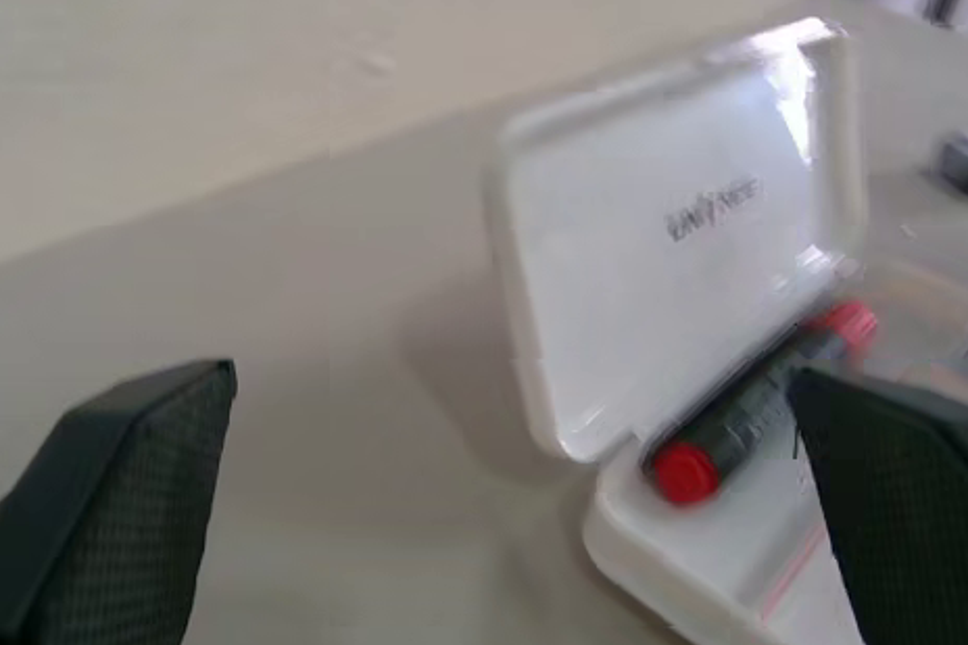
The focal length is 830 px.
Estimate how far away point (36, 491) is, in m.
0.066
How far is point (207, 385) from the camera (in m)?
0.092
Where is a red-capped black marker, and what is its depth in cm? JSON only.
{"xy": [693, 462], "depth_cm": 21.4}
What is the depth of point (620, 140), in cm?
21.4
